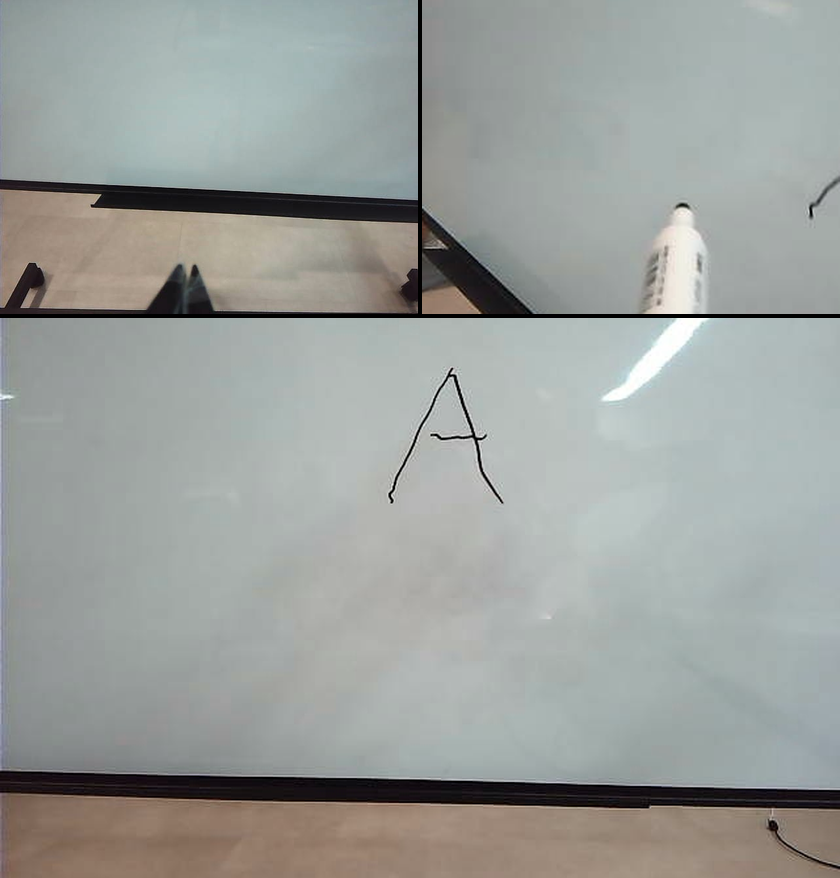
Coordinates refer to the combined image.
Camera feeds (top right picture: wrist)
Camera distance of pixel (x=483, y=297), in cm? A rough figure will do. Roughly 66 cm from the viewpoint.
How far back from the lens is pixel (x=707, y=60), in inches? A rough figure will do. Roughly 17 in.
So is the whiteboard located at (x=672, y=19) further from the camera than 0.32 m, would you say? Yes
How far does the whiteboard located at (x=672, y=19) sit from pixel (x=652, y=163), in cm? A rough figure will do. approx 10 cm
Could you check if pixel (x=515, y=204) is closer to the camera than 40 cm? No
